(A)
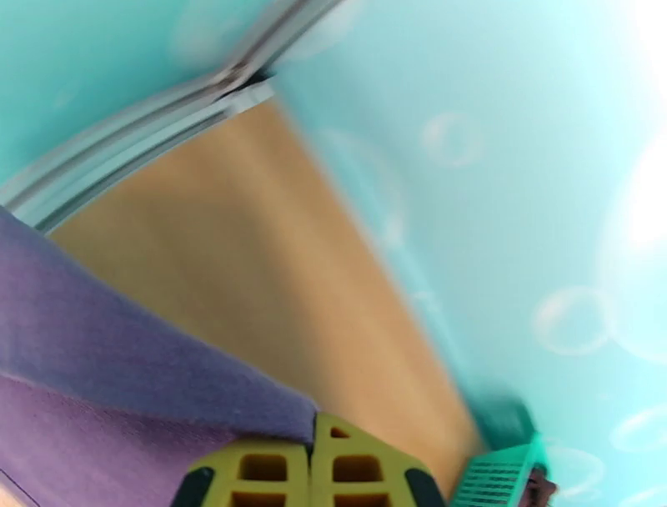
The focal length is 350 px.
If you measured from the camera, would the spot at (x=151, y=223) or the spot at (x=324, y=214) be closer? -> Going with the spot at (x=151, y=223).
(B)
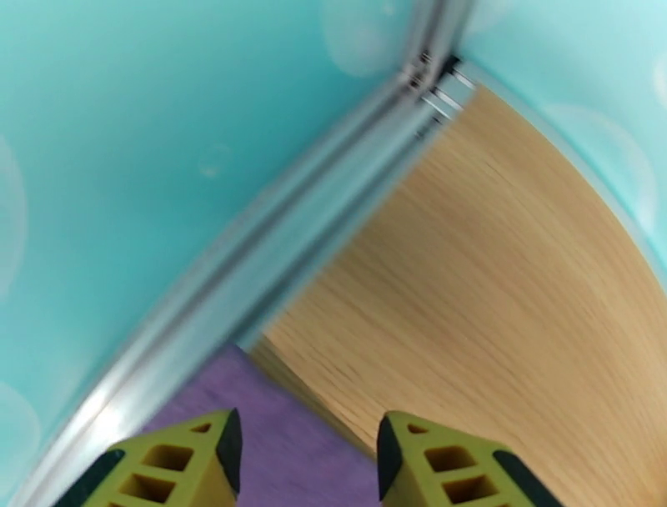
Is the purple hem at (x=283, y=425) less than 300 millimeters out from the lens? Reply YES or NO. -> YES
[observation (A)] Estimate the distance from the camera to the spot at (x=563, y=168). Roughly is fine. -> Looks like 220 millimeters.
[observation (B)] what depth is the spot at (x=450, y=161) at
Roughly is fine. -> I'd say 178 millimeters.
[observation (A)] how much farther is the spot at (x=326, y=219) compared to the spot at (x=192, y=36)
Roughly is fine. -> It's 94 millimeters deeper.
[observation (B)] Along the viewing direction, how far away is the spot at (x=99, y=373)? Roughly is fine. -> I'd estimate 189 millimeters.
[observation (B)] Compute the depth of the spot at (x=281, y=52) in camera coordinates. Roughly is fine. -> I'd say 142 millimeters.
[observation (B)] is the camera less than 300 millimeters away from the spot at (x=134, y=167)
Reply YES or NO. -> YES
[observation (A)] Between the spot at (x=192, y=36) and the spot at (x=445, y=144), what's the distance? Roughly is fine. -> approx 223 millimeters
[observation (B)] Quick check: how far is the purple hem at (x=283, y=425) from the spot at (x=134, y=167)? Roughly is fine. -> The distance is about 128 millimeters.
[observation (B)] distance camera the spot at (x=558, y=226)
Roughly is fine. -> 168 millimeters from the camera.
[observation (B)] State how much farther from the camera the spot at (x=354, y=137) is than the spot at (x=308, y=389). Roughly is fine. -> The gap is 61 millimeters.
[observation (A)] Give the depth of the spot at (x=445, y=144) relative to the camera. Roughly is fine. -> Roughly 275 millimeters.
